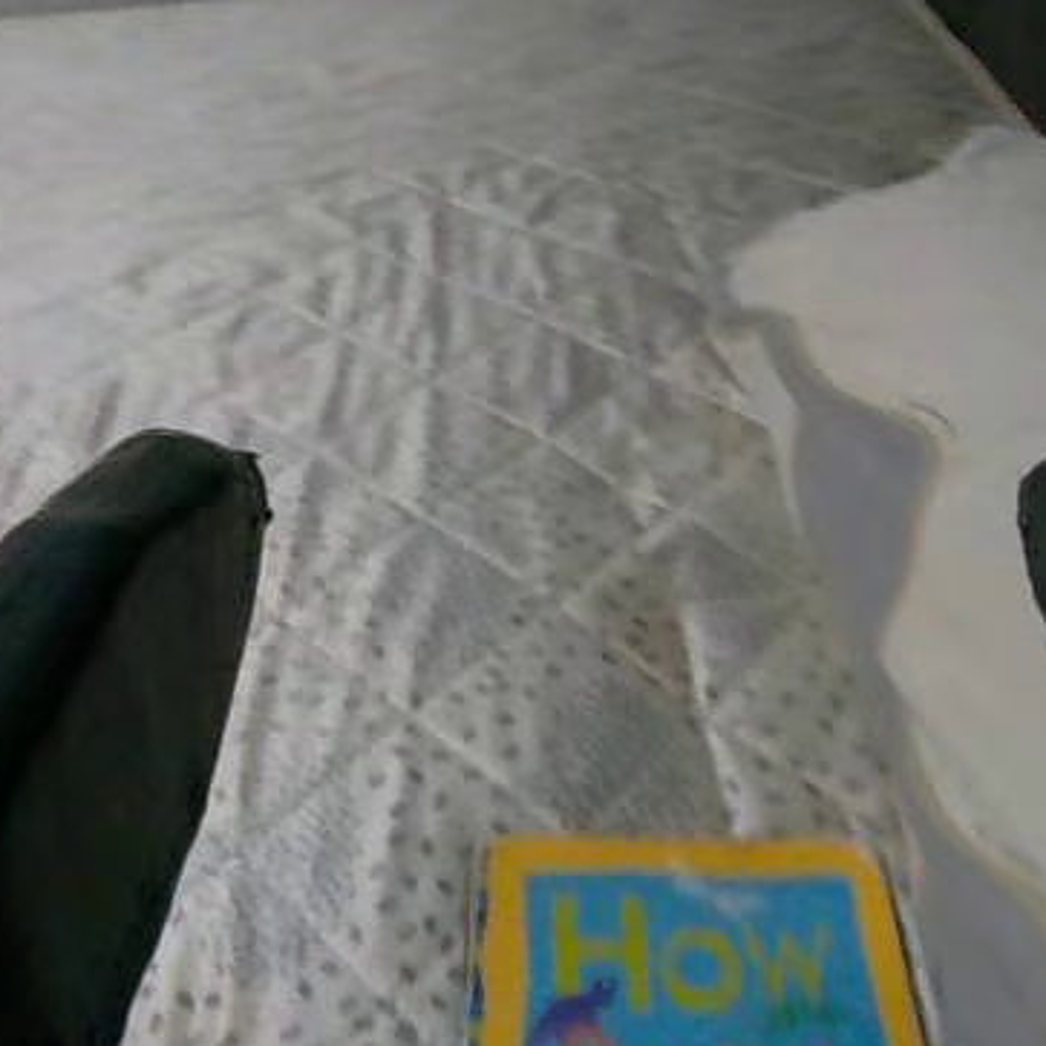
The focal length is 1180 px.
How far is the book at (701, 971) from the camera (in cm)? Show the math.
True size ≈ 16.7 cm
Edges: (471, 971), (909, 971)
Apparent size = 909 - 471 = 438 px
Depth = focal length * true size / apparent size = 1180 * 16.7 / 438 = 45.0 cm
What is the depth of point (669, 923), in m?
0.464
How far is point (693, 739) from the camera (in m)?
0.535
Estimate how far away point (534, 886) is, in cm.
47.8
